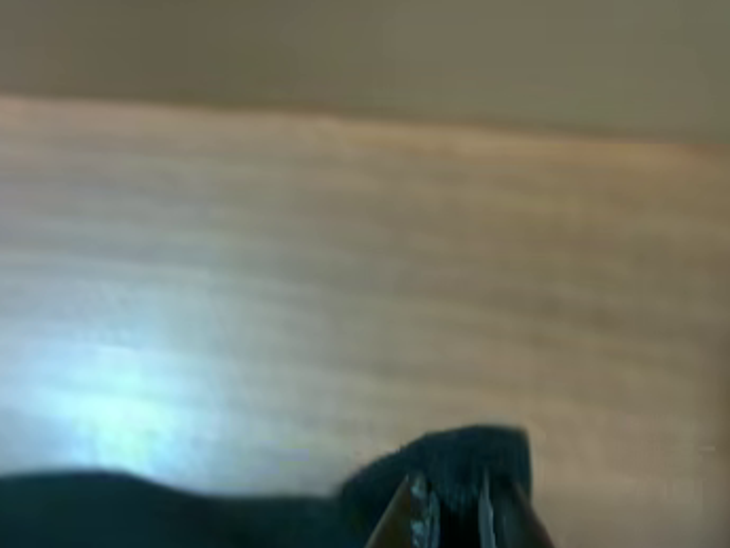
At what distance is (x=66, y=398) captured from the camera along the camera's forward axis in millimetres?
358

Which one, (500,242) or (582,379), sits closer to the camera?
(582,379)

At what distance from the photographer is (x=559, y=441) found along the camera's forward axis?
11.52 inches

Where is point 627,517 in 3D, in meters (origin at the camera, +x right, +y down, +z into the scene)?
(0.109, 0.102, 0.275)

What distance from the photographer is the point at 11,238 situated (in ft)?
1.314

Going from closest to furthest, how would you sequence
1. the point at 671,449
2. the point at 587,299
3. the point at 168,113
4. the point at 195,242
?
the point at 671,449, the point at 587,299, the point at 195,242, the point at 168,113

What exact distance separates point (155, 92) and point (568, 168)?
0.748ft

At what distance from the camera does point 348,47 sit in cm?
31.2

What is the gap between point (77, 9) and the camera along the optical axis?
1.092ft

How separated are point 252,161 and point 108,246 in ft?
0.284

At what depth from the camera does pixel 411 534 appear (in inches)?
2.87

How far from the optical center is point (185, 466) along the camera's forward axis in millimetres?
330

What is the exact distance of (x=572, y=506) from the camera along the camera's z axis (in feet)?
0.926

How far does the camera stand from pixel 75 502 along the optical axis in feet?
1.074

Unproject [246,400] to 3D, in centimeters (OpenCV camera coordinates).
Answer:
(-5.3, 5.9, 33.5)

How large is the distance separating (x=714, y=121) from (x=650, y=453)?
0.511ft

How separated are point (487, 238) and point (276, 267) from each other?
4.22 inches

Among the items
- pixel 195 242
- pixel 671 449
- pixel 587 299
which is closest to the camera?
pixel 671 449

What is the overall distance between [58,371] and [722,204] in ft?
1.100

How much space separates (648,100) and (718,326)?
0.355 ft

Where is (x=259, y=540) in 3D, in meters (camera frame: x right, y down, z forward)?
(-0.042, 0.111, 0.299)

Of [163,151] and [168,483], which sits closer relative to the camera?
[168,483]

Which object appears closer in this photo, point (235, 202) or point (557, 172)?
point (557, 172)
